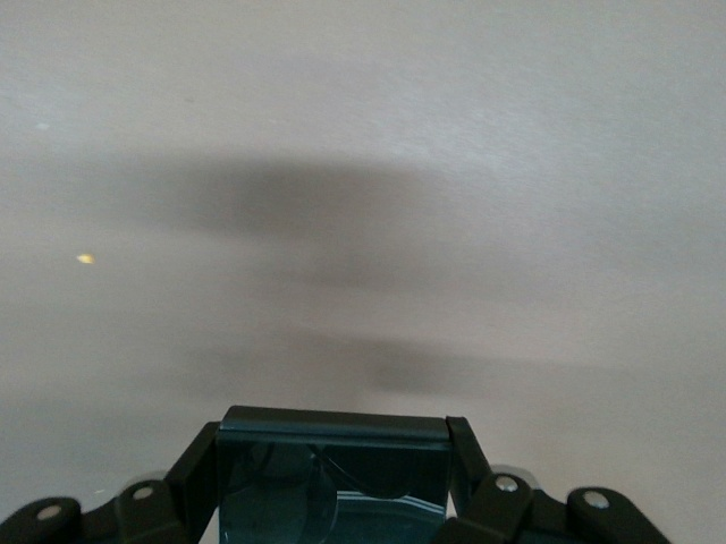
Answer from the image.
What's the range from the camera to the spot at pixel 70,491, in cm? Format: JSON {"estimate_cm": 24.5}
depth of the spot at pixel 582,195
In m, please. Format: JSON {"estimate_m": 0.198}
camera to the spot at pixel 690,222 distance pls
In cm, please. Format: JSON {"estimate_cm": 19.9}
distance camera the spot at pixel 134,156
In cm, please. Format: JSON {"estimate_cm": 20.2}
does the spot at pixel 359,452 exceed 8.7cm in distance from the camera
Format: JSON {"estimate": true}
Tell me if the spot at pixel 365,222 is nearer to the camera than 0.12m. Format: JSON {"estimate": false}
